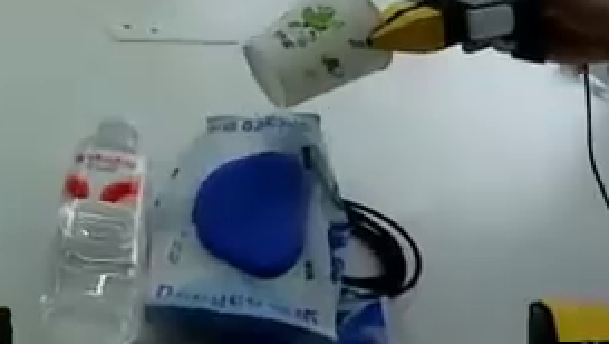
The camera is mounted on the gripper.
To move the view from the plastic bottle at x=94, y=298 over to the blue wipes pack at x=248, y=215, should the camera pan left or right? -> Right
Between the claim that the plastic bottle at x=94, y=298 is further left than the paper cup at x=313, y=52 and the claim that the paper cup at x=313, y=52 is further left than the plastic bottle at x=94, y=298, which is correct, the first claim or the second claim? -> The first claim
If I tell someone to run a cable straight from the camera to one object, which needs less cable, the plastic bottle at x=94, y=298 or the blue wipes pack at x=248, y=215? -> The plastic bottle
